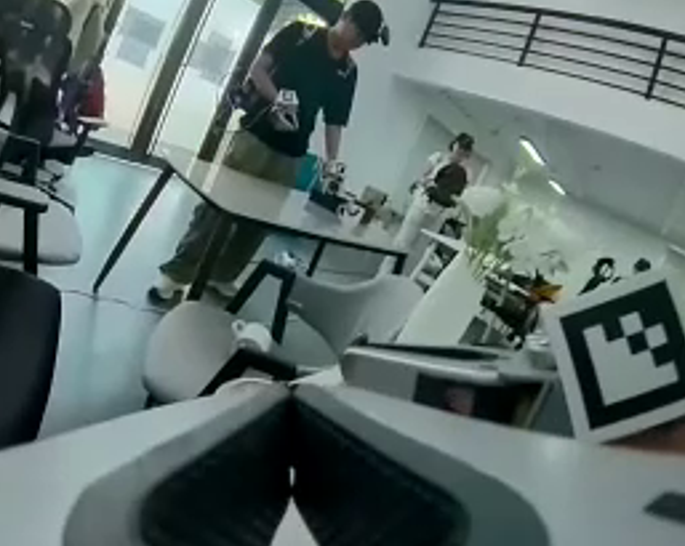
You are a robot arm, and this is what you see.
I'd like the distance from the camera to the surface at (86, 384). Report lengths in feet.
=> 4.0 feet
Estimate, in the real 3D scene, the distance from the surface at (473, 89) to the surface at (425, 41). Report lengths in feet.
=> 3.7 feet
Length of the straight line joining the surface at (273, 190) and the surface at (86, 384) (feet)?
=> 3.5 feet
